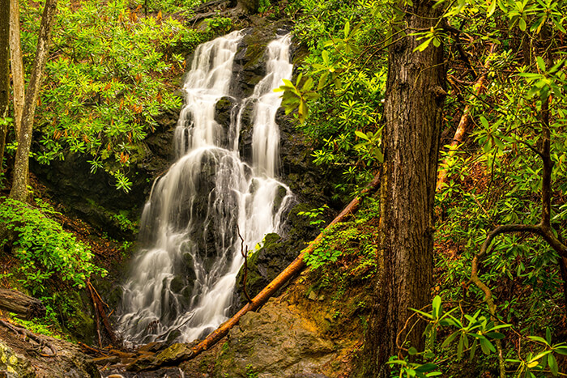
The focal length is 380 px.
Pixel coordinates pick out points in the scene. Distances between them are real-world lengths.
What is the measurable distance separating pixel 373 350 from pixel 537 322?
133 cm

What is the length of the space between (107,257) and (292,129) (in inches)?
247

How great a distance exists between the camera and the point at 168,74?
14203mm

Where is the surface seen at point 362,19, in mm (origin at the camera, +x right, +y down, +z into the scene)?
(1354, -2915, 6500)

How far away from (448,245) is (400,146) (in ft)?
7.63

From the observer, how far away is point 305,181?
10.0 m

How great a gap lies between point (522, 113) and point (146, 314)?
889cm

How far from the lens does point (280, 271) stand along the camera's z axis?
7559mm

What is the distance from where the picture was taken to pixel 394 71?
9.53 feet

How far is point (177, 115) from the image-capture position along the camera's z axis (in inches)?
472

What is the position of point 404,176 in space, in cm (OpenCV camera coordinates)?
(89, -9, 279)

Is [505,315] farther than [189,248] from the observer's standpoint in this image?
No

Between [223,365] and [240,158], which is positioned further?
[240,158]

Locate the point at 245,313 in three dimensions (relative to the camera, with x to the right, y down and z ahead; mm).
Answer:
(-631, 2046, 6219)

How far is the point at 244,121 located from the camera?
38.7 feet

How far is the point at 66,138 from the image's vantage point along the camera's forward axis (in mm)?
8336

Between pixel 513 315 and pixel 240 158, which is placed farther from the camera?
pixel 240 158

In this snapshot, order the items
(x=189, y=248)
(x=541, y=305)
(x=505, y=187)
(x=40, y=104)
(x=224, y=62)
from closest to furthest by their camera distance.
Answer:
(x=541, y=305) → (x=505, y=187) → (x=40, y=104) → (x=189, y=248) → (x=224, y=62)

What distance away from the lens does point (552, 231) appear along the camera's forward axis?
2479mm

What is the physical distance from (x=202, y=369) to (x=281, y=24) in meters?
14.0

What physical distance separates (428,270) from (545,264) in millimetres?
747

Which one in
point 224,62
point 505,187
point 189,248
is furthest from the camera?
point 224,62

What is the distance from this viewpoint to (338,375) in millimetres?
4633
